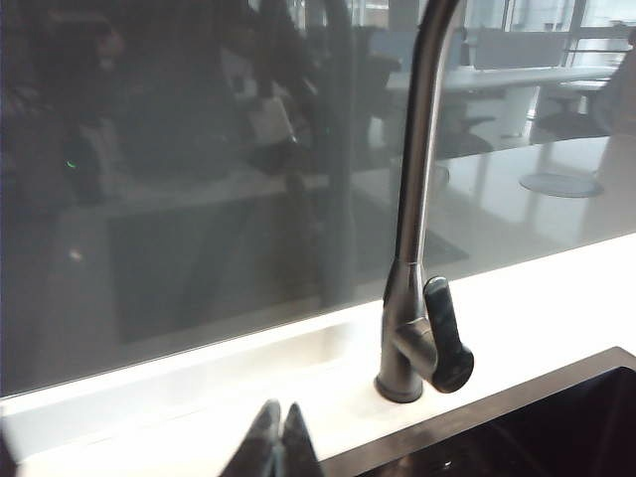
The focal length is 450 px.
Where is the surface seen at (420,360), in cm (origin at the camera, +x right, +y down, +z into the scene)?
(7.7, 9.8, 36.7)

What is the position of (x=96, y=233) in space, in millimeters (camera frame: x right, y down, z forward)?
(-176, -5, 348)

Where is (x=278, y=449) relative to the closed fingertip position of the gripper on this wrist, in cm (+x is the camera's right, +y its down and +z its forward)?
(0.0, 0.1, -1.0)

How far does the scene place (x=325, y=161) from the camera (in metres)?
0.407

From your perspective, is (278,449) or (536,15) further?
(536,15)

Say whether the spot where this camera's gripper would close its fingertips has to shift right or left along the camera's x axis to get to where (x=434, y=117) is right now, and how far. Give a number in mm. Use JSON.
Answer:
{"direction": "right", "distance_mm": 88}

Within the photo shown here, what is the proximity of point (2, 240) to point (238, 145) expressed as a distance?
18.3cm

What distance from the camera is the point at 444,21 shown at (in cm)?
30.3

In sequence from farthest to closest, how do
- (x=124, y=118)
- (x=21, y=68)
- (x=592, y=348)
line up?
1. (x=592, y=348)
2. (x=124, y=118)
3. (x=21, y=68)

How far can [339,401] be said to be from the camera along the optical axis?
42.9 cm

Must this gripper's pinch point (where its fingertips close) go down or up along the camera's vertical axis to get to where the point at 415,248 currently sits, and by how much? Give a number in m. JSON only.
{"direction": "up", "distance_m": 0.030}

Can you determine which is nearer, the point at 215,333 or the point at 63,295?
the point at 63,295

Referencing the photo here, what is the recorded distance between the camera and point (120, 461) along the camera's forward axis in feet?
1.224

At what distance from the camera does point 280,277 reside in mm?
435

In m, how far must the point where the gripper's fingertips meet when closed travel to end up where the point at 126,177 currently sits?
0.298

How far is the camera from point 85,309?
36.6 centimetres

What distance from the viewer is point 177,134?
346 mm

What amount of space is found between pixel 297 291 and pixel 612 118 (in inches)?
17.57

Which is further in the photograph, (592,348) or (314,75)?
(592,348)

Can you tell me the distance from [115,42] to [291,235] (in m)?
0.205

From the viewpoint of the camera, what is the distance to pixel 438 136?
0.451m

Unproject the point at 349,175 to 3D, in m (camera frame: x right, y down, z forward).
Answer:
(0.021, -0.060, 0.423)

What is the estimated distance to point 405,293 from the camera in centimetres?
38.3

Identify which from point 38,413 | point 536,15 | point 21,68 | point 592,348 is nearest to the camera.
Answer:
point 21,68

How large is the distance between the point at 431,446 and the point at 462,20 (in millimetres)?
376

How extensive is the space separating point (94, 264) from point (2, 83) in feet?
0.459

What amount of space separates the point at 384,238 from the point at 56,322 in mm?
303
